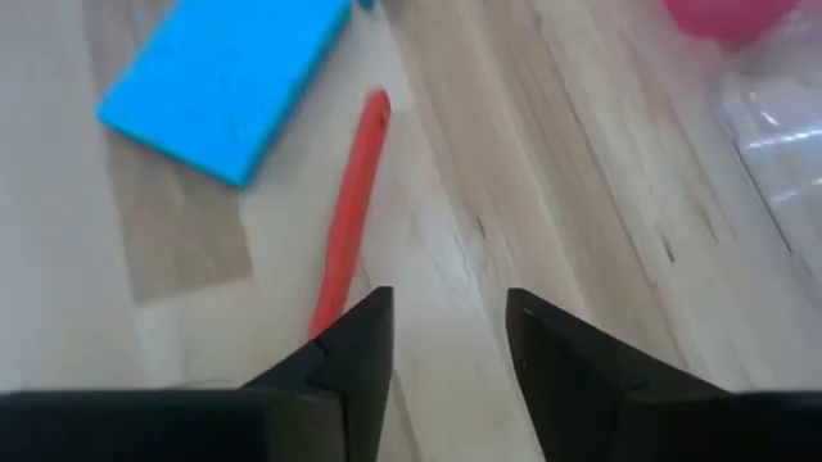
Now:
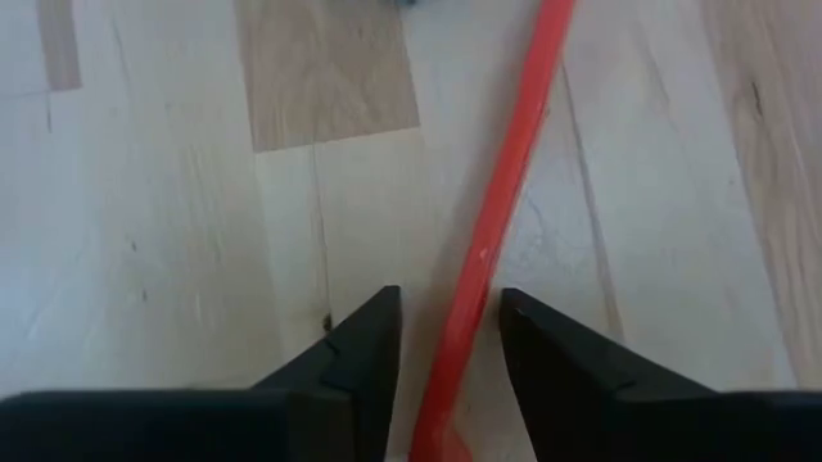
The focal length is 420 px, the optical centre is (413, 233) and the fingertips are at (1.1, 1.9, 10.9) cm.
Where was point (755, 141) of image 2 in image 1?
[483, 256]
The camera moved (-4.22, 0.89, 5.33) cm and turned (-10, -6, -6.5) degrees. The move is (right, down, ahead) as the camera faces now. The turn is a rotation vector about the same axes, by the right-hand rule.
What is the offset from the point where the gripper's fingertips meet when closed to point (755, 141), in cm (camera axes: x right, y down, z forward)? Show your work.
Same point in image 1: (483, 256)
Lens distortion: small
Without the rotation = (483, 256) rotated by (10, 6, 6.5) degrees = (531, 193)
Parallax in x = 531 − 755 = -224 px
Pixels from centre = 531 − 413 = 118 px
Depth = (focal length × move right − pixels from centre × move ahead) ÷ parallax = (420 × (-4.22) − 118 × 5.33) ÷ (-224) = (-1772.4 − 628.94) ÷ (-224) = -2401.34 ÷ (-224) = 10.7 cm
Right of the camera = (x − centre x) × depth ÷ focal length = (755 − 413) × 10.7 ÷ 420 = 8.7 cm
Down from the camera = (y − centre y) × depth ÷ focal length = (141 − 233) × 10.7 ÷ 420 = -2.3 cm
Offset = (right, down, depth) − fingertips = (8.7, -2.3, 10.7) − (1.1, 1.9, 10.9) = (7.6, -4.2, -0.2) cm
If I closed now, would that point be between the fingertips? no
